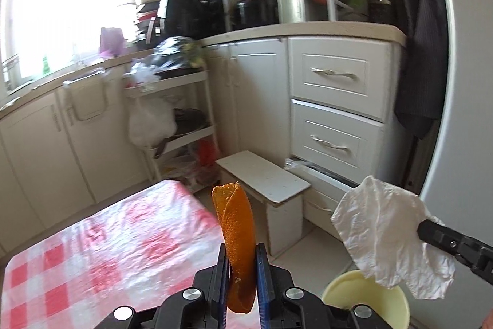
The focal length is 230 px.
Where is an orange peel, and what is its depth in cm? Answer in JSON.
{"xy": [236, 227], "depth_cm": 11.2}
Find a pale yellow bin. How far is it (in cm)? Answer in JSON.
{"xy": [387, 300], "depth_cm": 41.8}
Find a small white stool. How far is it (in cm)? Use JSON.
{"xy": [267, 183], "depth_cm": 77.2}
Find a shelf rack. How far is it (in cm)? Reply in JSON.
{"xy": [172, 110], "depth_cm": 91.9}
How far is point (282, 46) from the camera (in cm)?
62.0
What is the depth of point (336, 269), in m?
0.763
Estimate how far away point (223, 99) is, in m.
1.011
